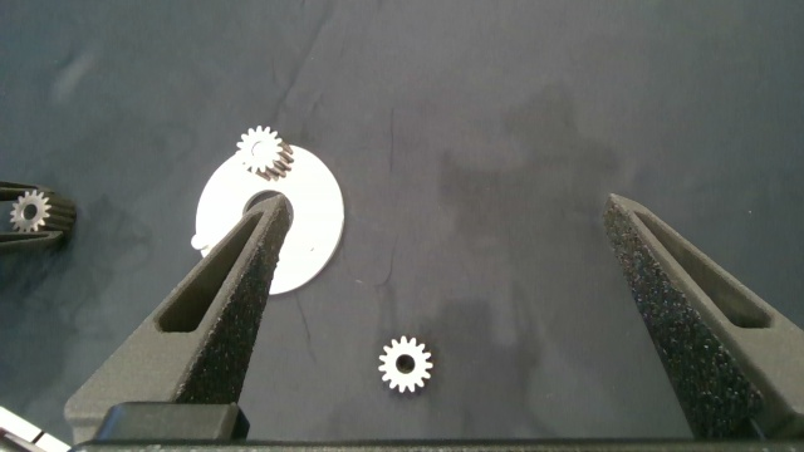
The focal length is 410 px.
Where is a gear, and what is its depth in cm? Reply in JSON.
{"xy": [406, 358], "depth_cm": 32.3}
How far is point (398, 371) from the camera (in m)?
0.314
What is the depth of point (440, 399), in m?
0.331
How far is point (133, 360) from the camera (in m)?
0.071
